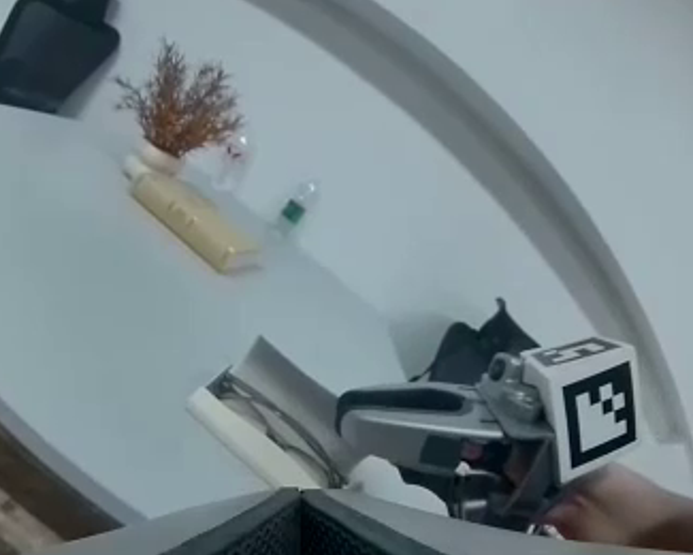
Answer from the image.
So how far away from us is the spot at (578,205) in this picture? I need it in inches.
Approximately 37.3 inches.
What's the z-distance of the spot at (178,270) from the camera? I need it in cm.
Approximately 38.3 centimetres.
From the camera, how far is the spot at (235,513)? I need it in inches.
Approximately 2.8 inches.
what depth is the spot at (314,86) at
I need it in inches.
Approximately 38.9 inches.
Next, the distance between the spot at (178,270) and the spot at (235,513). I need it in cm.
Approximately 37.2 centimetres.
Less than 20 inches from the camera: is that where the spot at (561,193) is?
No.
